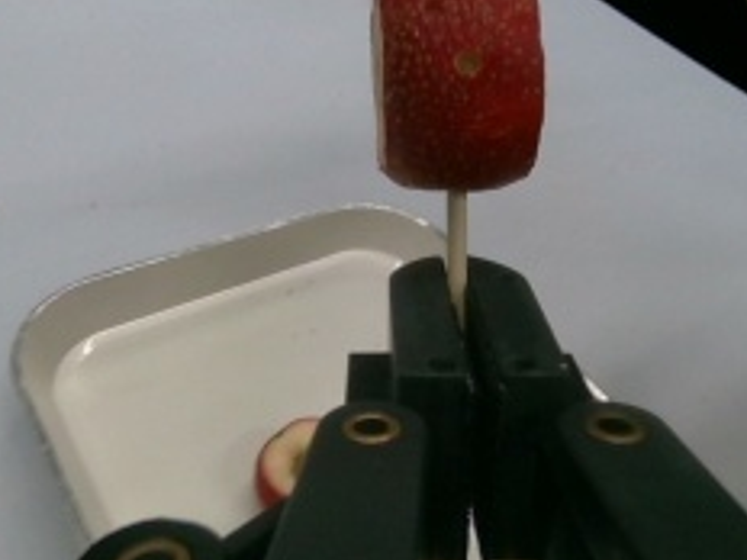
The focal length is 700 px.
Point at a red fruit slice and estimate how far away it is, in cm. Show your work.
Location: (458, 59)
Edge pixels: (375, 72), (542, 72)
Apparent span = 542 - 375 = 167 px
Actual span ≈ 1.9 cm
Distance = focal length × actual span / apparent span = 700 × 1.9 / 167 = 8.0 cm
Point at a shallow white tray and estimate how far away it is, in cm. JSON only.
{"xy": [188, 349], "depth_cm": 22.2}
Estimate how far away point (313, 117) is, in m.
0.338
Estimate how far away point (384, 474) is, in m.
0.060
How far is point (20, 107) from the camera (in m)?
0.293
